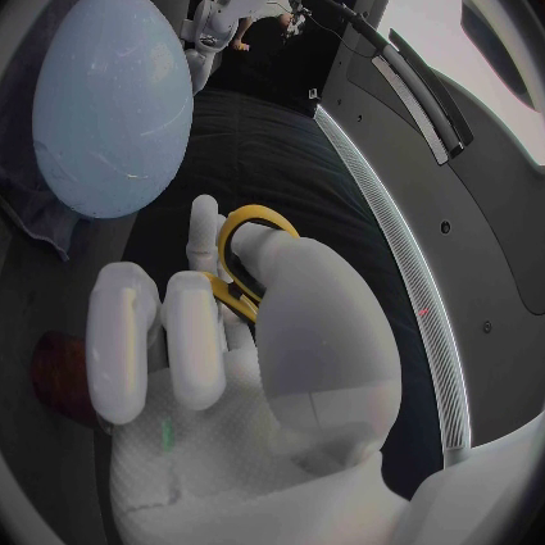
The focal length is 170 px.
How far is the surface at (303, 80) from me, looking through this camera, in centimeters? 198.2 centimeters from the camera.
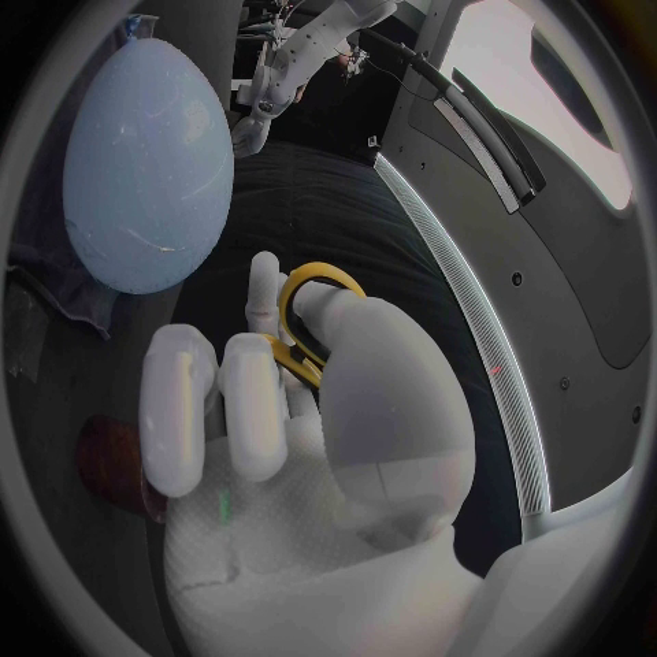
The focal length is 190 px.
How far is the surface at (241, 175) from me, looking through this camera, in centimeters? 125.1 centimeters from the camera.
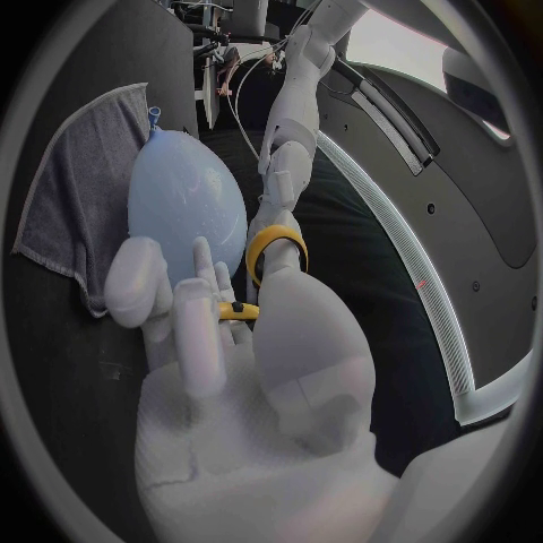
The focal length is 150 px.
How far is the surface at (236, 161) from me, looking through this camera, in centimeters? 150.4 centimeters from the camera.
